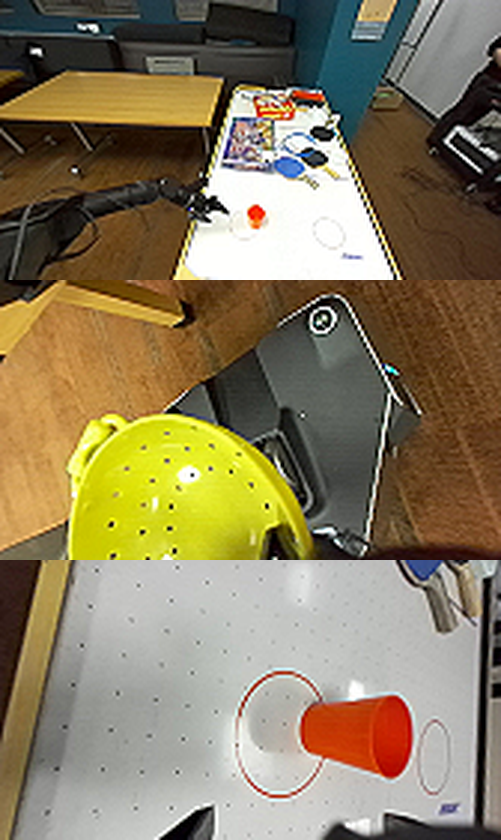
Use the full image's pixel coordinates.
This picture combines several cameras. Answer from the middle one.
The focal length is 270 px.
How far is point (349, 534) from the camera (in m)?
0.52
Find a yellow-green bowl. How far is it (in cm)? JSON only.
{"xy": [180, 496], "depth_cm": 15.7}
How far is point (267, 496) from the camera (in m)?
0.15
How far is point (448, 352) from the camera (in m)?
0.67
